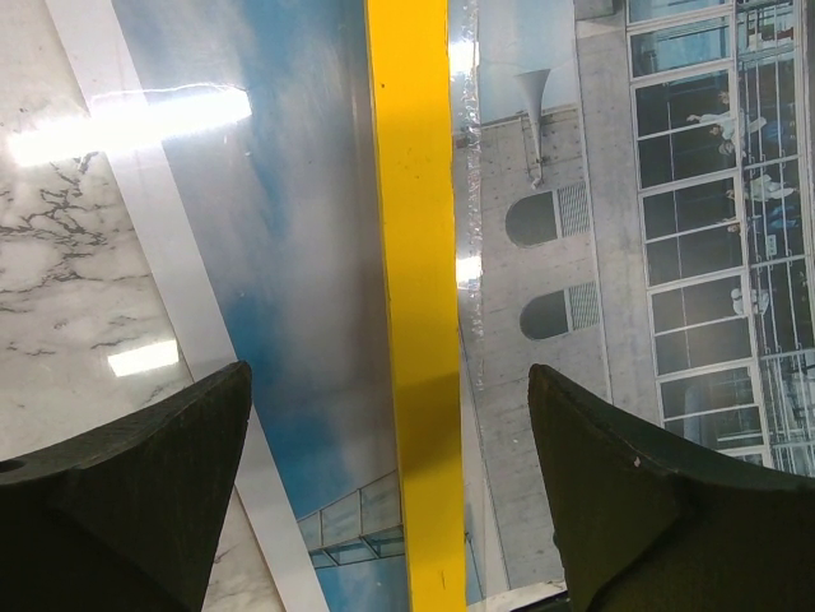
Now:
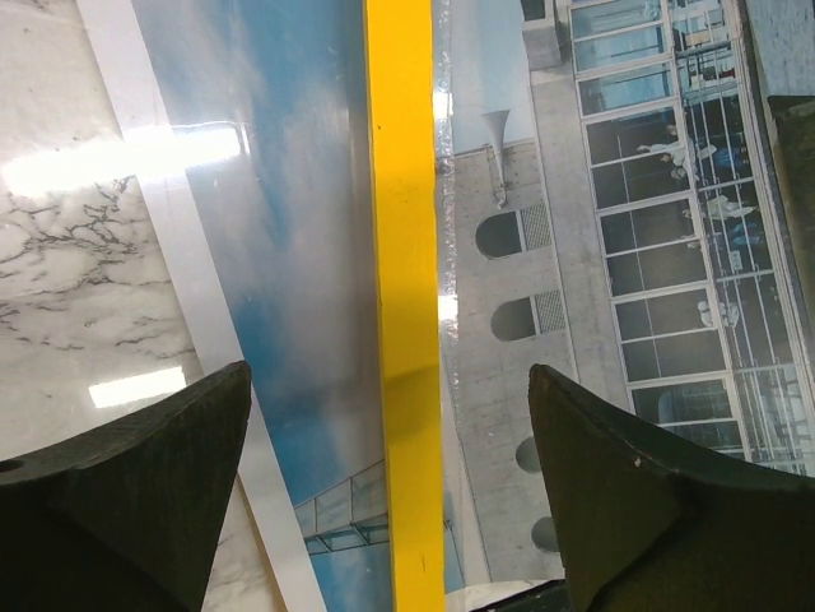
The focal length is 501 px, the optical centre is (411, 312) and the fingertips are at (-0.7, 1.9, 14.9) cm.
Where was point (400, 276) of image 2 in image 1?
[411, 266]
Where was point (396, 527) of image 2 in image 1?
[412, 540]
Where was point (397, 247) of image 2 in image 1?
[410, 235]
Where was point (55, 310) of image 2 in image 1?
[19, 311]
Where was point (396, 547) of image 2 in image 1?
[412, 561]
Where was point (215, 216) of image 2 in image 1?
[199, 197]
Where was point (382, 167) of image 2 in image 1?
[387, 134]
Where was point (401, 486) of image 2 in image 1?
[417, 497]
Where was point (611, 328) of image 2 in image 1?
[646, 320]
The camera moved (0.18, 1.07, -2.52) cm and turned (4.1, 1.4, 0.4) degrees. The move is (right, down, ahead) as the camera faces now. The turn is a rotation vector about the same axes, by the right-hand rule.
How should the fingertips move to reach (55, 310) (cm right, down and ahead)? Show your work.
Same point in image 1: (19, 311)
Lens distortion: small
Corrected for the turn = (19, 311) rotated by (-4.1, -1.4, -0.4) degrees = (-2, 350)
Disparity in x = -2 - 55 = -57 px
Pixels from centre = -2 - 411 = -413 px
Depth = (focal length * move right - pixels from centre * move ahead) / disparity = (501 * 0.18 - (-413) * (-2.52)) / (-57) = (90.18 - 1040.76) / (-57) = -950.58 / (-57) = 16.7 cm
Right of the camera ≈ -12.1 cm
Down from the camera ≈ -0.1 cm
From the fingertips = (right, down, depth) - fingertips = (-12.1, -0.1, 16.7) - (-0.7, 1.9, 14.9) = (-11.4, -2.0, 1.8) cm
If I closed now, would that point be between the fingertips? no
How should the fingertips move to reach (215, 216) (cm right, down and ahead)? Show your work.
Same point in image 1: (199, 197)
Lens distortion: small
Corrected for the turn = (199, 197) rotated by (-4.1, -1.4, -0.4) degrees = (187, 235)
Disparity in x = 187 - 215 = -28 px
Pixels from centre = 187 - 411 = -224 px
Depth = (focal length * move right - pixels from centre * move ahead) / disparity = (501 * 0.18 - (-224) * (-2.52)) / (-28) = (90.18 - 564.48) / (-28) = -474.3 / (-28) = 16.9 cm
Right of the camera = (x - centre x) * depth / focal length = (215 - 411) * 16.9 / 501 = -6.6 cm
Down from the camera = (y - centre y) * depth / focal length = (216 - 312) * 16.9 / 501 = -3.2 cm
From the fingertips = (right, down, depth) - fingertips = (-6.6, -3.2, 16.9) - (-0.7, 1.9, 14.9) = (-5.9, -5.1, 2.0) cm
If I closed now, would that point be between the fingertips? no
